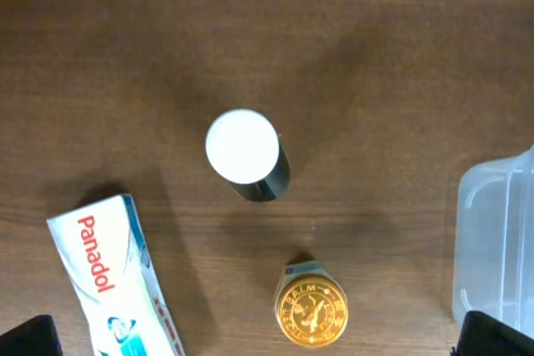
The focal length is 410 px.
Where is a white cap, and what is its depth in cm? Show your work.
Pixel: (242, 137)
Endpoints: (242, 109), (242, 183)
Size in the image = 183 - 109 = 74 px
Actual size ≈ 3.1 cm
Depth = focal length · actual size / size in the image = 410 · 3.1 / 74 = 17.2 cm
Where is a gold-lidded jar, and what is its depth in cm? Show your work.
Pixel: (310, 297)
Endpoints: (275, 304), (346, 304)
Size in the image = 346 - 275 = 71 px
Actual size ≈ 3.9 cm
Depth = focal length · actual size / size in the image = 410 · 3.9 / 71 = 22.5 cm
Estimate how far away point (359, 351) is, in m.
0.276
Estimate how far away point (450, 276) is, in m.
0.273
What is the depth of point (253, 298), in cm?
27.8
